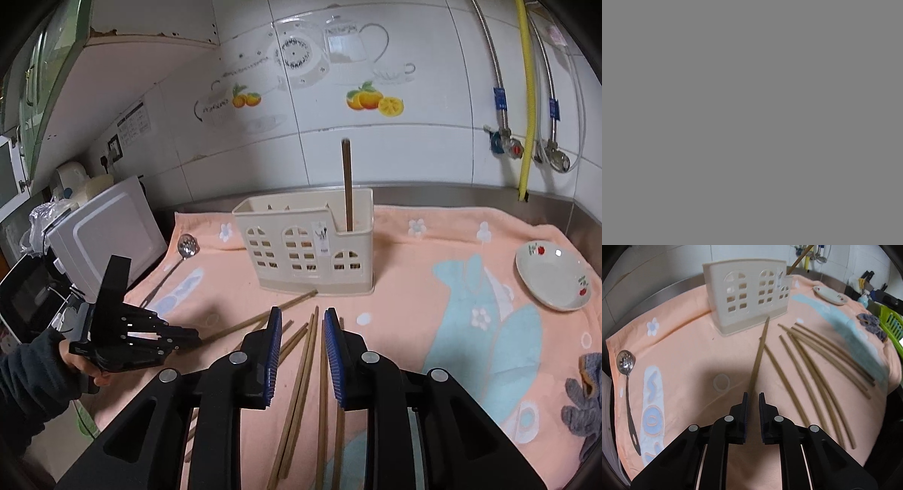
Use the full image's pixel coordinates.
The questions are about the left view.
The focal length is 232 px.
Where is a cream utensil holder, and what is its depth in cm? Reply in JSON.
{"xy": [301, 245], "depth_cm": 31.1}
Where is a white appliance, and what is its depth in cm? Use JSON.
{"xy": [109, 234], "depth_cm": 41.3}
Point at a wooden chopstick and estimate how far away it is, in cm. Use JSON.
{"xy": [259, 318], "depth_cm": 33.5}
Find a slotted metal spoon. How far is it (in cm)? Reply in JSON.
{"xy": [186, 245], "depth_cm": 54.7}
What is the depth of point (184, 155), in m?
0.490
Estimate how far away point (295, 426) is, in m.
0.192
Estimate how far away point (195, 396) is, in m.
0.062
